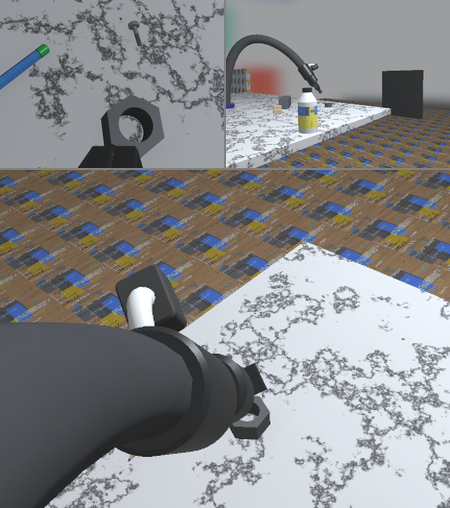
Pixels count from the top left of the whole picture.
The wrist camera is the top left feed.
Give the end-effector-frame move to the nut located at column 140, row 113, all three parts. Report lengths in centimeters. right by 1.3 centimetres; up by 0.0 centimetres; forward by 8.5 centimetres
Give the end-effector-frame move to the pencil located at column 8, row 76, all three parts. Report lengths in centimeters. left by 7.7 centimetres; up by 2.9 centimetres; forward by 7.4 centimetres
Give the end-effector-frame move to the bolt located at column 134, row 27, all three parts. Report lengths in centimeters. right by 0.8 centimetres; up by 6.3 centimetres; forward by 12.9 centimetres
